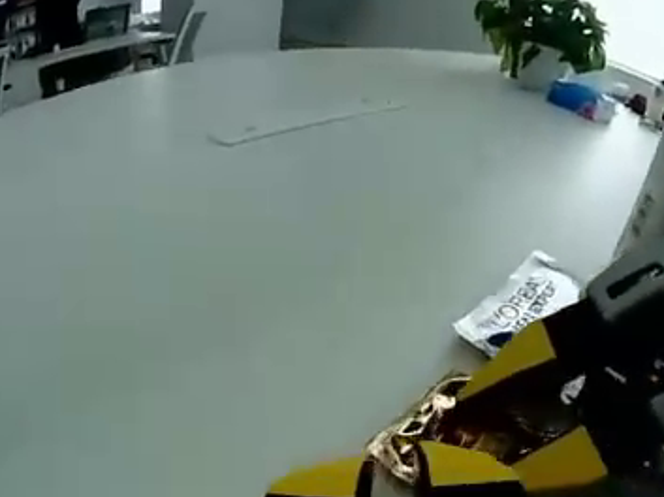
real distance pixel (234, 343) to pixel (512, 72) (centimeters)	98
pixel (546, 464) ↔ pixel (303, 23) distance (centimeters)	376
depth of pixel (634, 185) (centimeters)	40
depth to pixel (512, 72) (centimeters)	87
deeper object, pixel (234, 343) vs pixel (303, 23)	pixel (303, 23)
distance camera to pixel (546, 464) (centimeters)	10
